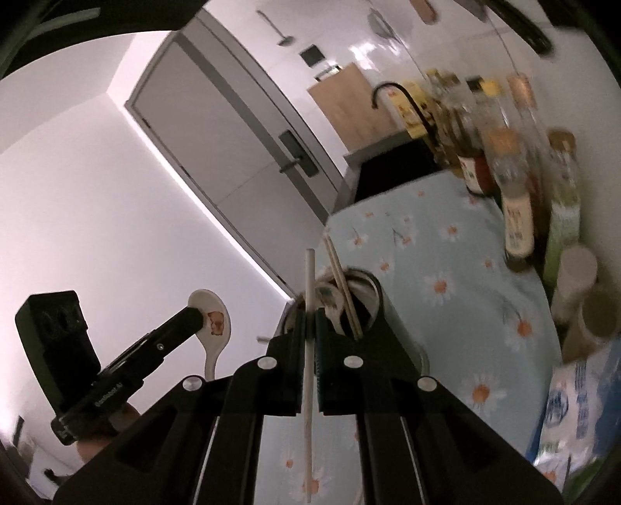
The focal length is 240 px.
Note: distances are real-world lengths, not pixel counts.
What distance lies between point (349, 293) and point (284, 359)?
0.160 meters

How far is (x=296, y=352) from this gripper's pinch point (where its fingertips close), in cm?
4.4

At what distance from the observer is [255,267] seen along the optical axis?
186.3 centimetres

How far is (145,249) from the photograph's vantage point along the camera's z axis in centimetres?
119.7

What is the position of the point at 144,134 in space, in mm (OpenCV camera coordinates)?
(-1139, -858, 1215)

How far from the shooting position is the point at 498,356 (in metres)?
0.198

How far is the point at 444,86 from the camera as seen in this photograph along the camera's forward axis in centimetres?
30.4

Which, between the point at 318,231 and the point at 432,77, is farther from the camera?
the point at 318,231

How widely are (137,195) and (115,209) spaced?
18.0cm

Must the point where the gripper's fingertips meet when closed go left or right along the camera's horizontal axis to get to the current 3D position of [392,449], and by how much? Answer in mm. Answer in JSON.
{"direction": "right", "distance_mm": 20}

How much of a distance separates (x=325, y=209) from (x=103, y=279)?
1.352 metres

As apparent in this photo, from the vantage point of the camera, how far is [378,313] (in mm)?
176

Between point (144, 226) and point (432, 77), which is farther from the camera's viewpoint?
point (144, 226)

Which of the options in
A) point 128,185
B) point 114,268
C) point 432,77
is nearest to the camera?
point 432,77

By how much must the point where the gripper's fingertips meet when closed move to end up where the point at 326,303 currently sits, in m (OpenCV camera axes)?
(0.019, 0.014, 0.128)

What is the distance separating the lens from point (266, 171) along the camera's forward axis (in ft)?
4.200

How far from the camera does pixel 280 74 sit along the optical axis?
2.815 feet

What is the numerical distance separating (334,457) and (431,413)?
0.275 m

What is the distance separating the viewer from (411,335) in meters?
0.307

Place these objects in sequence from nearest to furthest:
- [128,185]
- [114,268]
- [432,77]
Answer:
[432,77], [114,268], [128,185]

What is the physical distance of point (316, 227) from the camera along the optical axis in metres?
1.466

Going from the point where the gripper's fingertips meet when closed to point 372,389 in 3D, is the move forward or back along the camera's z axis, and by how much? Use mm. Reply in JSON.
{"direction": "back", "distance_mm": 64}

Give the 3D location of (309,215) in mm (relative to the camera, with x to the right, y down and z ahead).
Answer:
(10, -253, 1418)

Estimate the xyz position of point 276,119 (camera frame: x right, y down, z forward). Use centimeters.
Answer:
(-15.6, -69.2, 104.6)

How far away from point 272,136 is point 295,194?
14.41 inches

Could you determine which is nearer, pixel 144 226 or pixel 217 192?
pixel 144 226

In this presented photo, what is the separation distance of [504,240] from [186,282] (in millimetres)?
1554
